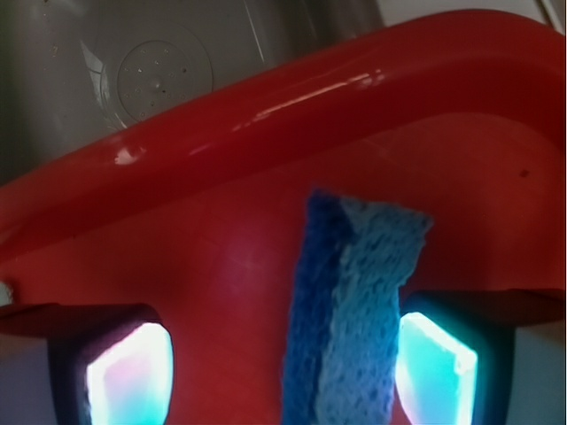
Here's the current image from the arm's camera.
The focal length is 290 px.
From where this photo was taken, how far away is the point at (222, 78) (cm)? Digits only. 11.1
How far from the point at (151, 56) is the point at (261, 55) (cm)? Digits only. 4.5
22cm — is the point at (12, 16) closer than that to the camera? Yes.
